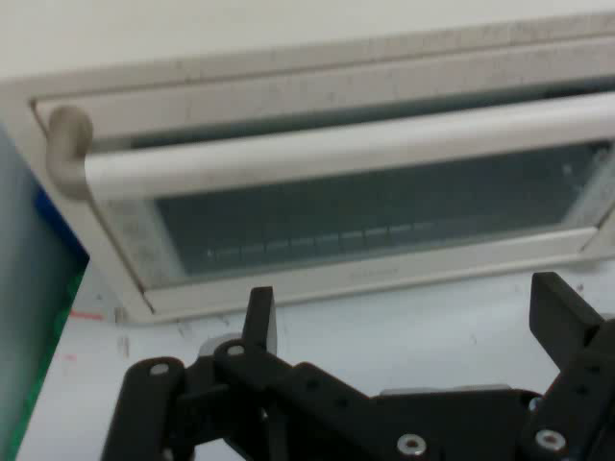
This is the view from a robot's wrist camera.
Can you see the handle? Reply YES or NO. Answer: YES.
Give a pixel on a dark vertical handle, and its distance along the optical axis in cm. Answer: Dark vertical handle not visible.
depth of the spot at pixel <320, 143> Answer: 29.8cm.
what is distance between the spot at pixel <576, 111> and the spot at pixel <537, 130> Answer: 2.2cm.
